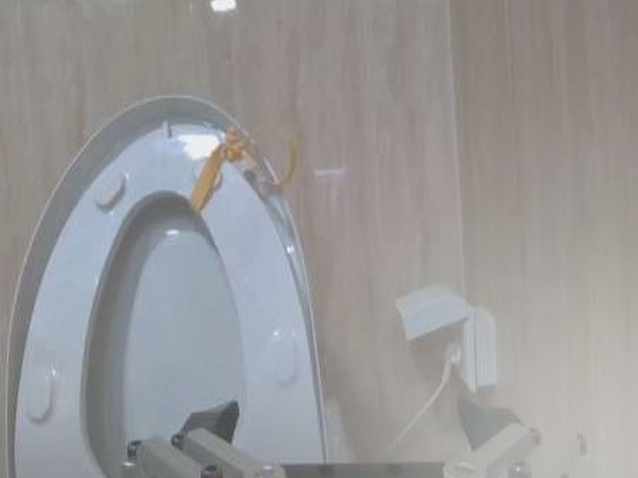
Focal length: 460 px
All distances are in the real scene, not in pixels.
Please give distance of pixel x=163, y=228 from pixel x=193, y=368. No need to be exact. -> 6 in
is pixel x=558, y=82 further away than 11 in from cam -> yes
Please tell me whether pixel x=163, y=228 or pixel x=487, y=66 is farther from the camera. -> pixel x=487, y=66
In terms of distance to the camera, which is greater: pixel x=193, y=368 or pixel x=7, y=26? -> pixel x=7, y=26
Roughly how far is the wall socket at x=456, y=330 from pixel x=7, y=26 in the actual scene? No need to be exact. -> 36 in
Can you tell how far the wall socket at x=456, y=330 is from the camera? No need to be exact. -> 30 in
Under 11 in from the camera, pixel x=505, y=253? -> no
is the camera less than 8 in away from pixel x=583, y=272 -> no
